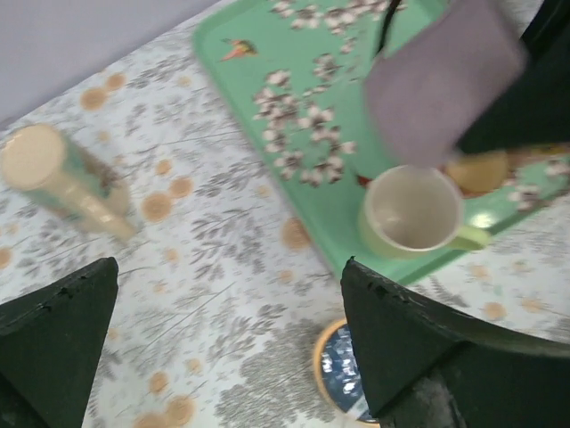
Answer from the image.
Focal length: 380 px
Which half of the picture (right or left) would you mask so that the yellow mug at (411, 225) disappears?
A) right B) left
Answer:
A) right
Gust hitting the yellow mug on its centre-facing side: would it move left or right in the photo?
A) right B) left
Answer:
A) right
